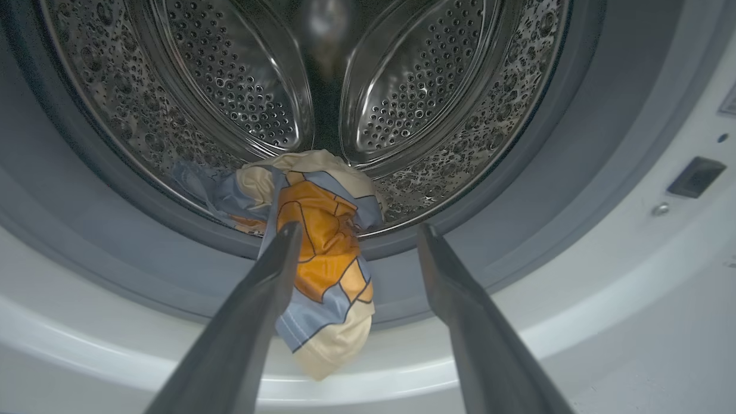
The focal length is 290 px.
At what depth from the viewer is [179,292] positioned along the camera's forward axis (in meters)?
0.202

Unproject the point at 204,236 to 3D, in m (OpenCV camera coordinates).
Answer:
(-0.133, 0.024, 0.236)

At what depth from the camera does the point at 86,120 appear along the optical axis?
0.194 meters

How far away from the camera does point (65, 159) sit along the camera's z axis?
0.170m

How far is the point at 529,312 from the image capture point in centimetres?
21.0

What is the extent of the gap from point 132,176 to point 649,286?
0.364 metres

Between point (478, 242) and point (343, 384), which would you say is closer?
point (478, 242)

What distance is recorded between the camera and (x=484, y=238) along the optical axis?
7.30 inches

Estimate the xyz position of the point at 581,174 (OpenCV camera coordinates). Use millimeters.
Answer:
(103, -15, 139)

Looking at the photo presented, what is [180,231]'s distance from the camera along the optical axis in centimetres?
22.8

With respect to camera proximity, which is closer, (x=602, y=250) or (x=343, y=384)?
(x=602, y=250)

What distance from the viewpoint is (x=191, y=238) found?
230 mm

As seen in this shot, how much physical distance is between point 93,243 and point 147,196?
2.26 inches

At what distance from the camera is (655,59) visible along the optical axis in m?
0.105

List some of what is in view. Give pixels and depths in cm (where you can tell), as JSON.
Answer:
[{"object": "grey seal", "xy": [106, 254], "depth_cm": 18.0}, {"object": "washing machine", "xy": [612, 277], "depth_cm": 18.2}, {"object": "clothes", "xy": [322, 254]}, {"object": "drum", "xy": [404, 80]}]

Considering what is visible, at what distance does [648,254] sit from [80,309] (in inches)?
14.62

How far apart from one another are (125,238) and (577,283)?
0.299 m
